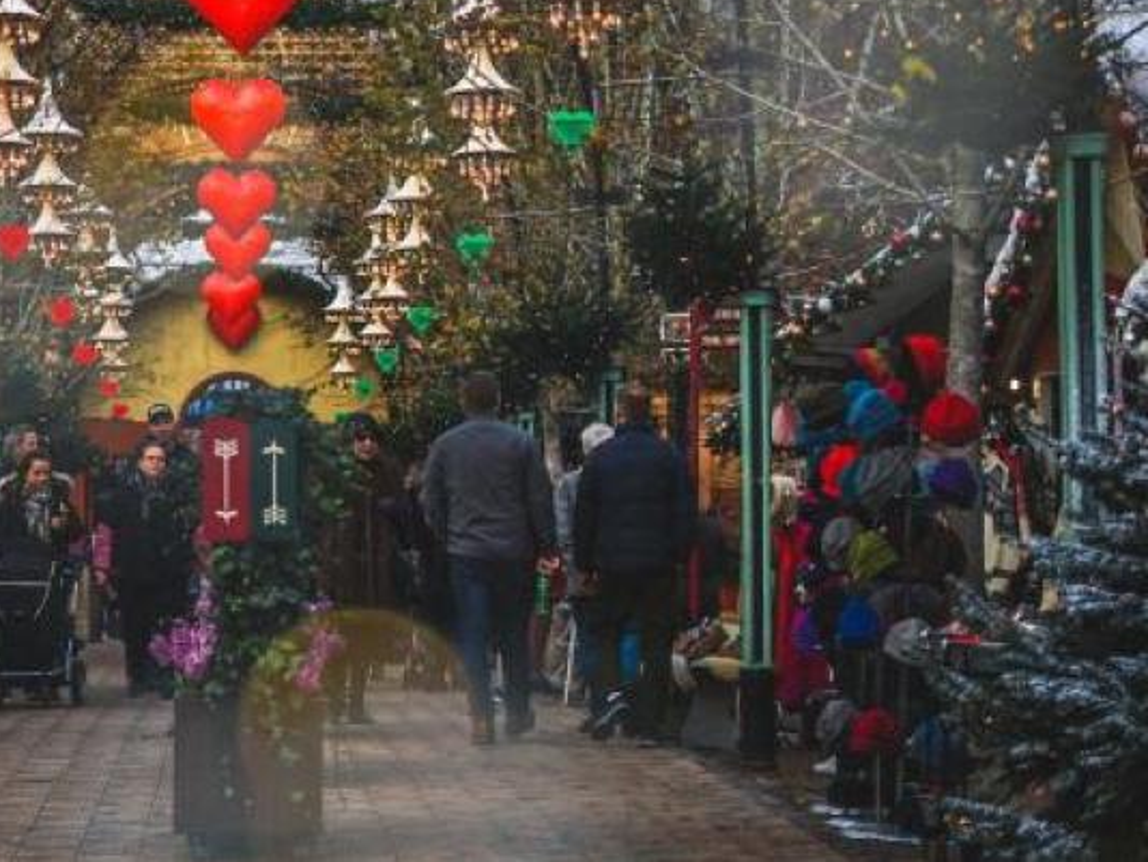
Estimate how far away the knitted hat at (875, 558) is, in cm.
1293.8
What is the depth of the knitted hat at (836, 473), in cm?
1568.0
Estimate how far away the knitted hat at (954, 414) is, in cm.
1414.1
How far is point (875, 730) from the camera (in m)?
12.281
